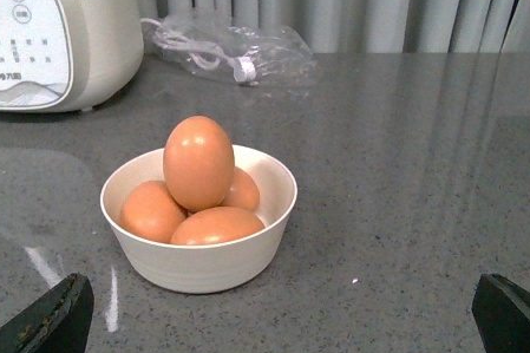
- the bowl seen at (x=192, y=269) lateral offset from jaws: left: 3 centimeters
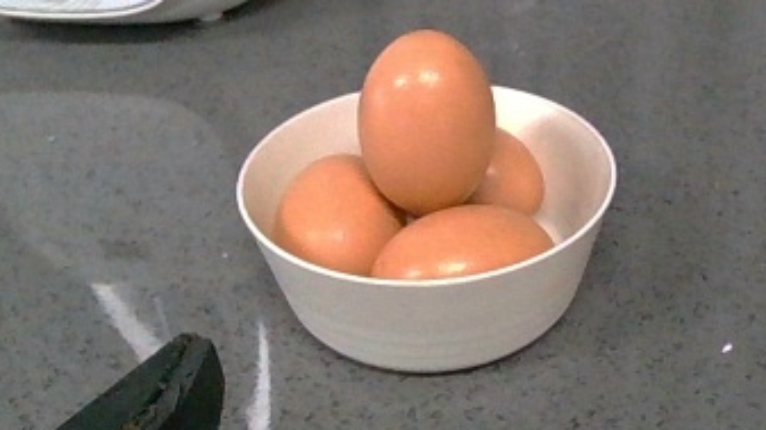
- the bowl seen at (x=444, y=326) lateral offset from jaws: left: 2 centimeters
